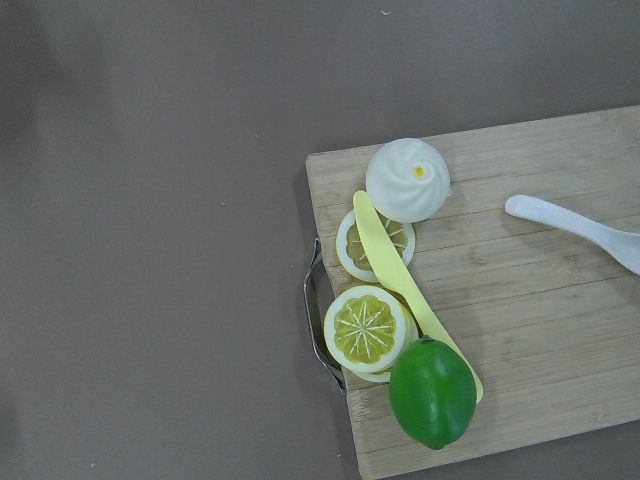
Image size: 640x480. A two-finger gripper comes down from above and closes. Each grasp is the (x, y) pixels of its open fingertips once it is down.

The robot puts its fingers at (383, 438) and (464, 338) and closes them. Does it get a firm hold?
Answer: Yes

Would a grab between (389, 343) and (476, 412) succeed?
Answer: Yes

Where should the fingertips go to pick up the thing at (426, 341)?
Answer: [[389, 440], [460, 336]]

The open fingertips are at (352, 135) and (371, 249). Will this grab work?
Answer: No

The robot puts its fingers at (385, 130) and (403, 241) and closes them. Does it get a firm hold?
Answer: Yes

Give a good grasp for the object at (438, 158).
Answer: [[368, 140], [439, 227]]

